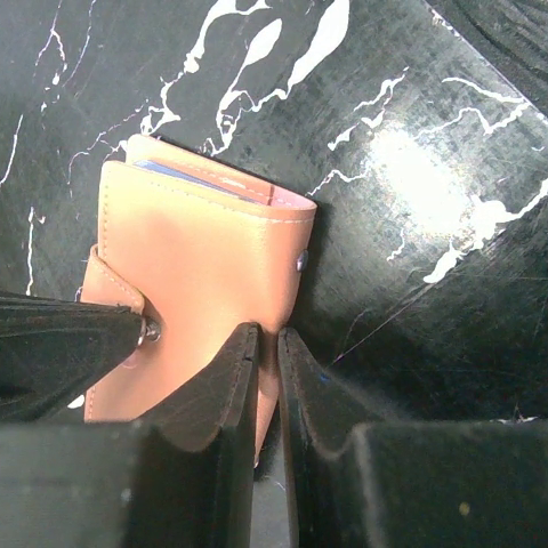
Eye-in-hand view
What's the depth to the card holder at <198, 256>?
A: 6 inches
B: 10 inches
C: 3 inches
A
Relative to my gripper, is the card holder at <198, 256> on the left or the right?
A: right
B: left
B
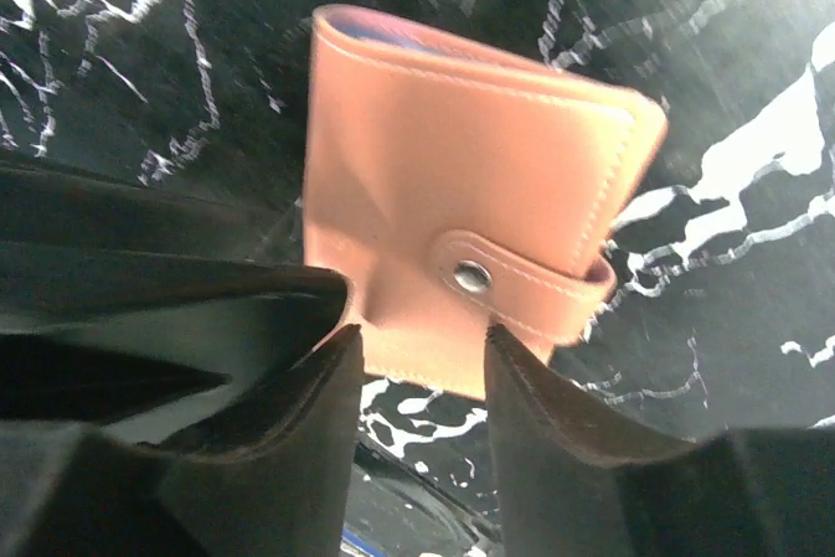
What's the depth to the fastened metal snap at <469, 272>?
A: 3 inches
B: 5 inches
B
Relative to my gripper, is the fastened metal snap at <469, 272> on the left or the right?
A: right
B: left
A
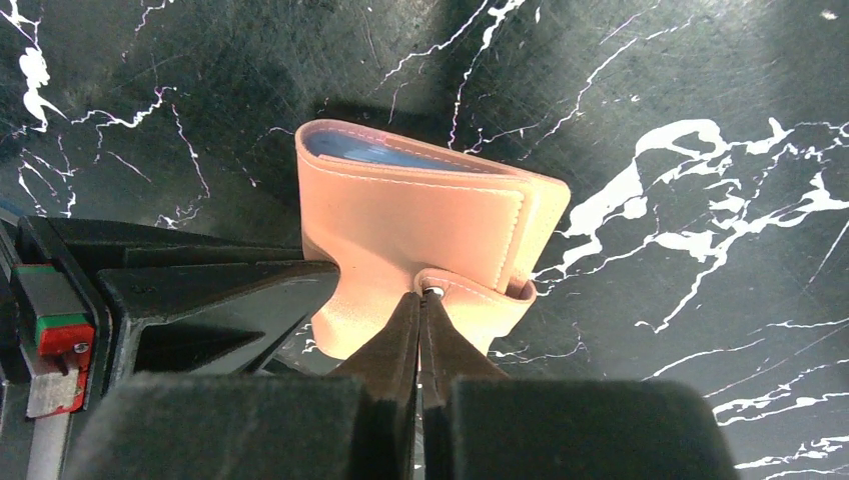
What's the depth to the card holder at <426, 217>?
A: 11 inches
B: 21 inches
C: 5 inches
C
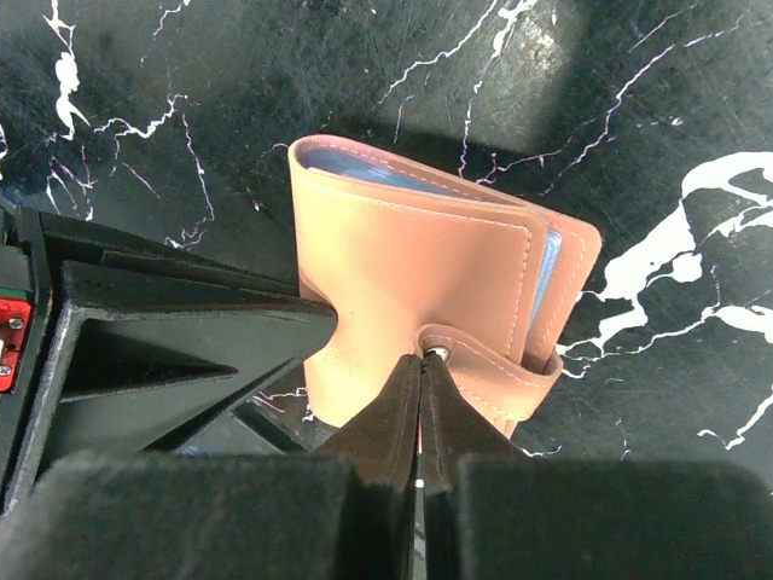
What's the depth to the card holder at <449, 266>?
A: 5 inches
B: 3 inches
A
